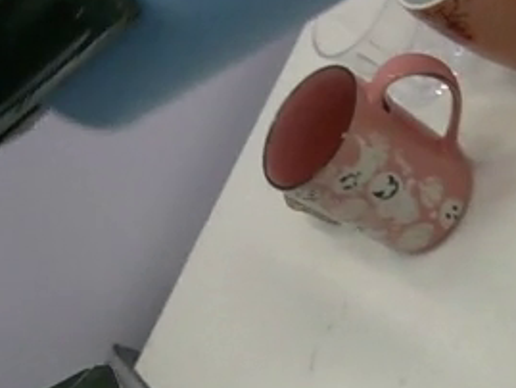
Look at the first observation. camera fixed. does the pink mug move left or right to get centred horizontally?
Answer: left
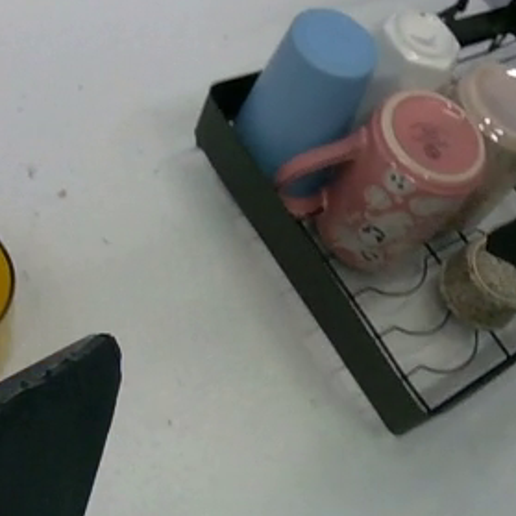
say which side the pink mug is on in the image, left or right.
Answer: right
